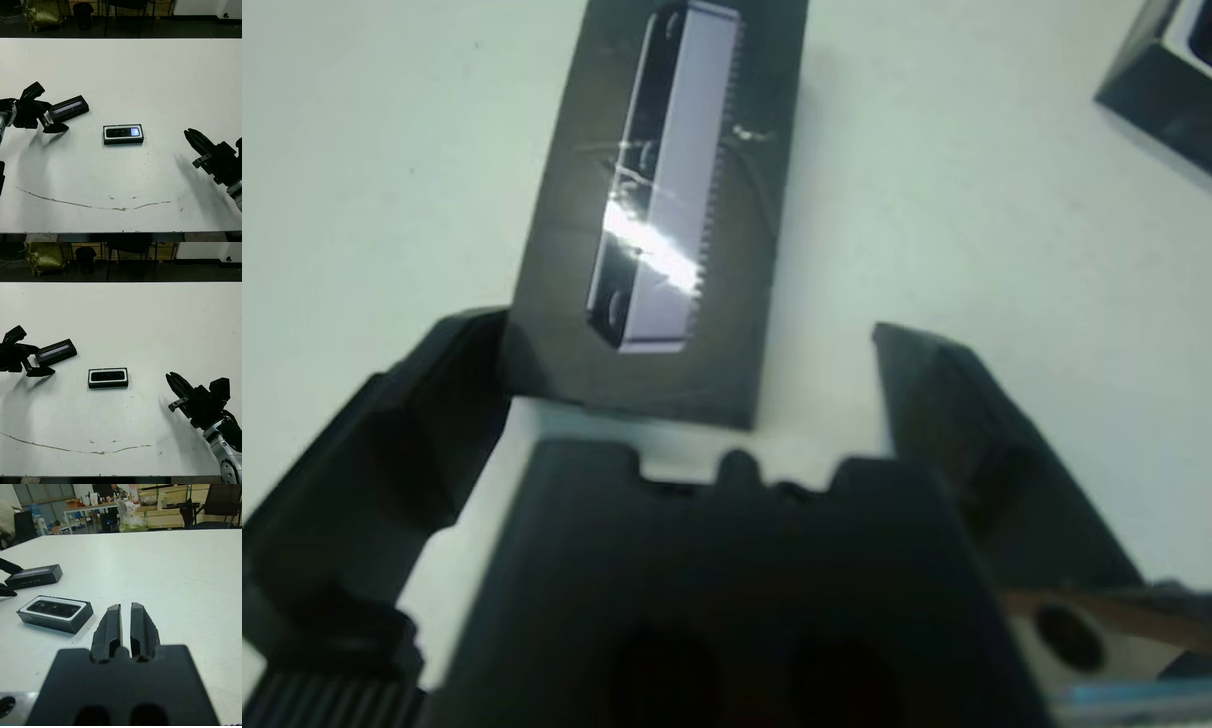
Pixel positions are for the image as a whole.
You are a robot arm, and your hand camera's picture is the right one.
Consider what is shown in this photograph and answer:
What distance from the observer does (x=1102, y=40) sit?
0.150 metres

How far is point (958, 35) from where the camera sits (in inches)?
5.83

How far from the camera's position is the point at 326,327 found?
0.122m

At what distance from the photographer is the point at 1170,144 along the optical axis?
0.141 metres

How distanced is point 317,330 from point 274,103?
82 mm

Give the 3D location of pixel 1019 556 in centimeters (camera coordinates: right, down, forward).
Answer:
(4.4, 2.9, 7.3)

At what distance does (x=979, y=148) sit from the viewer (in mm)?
140

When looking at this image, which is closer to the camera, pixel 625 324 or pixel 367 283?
pixel 625 324

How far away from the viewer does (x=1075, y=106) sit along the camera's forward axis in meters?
0.144

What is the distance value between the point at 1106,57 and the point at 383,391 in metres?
0.218

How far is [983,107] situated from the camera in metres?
0.143

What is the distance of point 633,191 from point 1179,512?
0.519ft

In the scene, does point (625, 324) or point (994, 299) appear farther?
point (994, 299)

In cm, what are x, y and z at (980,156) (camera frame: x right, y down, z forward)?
(7.4, -6.1, 14.0)

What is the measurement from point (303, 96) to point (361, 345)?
8.9 cm

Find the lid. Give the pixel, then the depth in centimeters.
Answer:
(683, 222), 10.3 centimeters

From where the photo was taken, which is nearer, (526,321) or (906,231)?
(526,321)

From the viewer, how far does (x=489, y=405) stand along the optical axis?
9.4cm
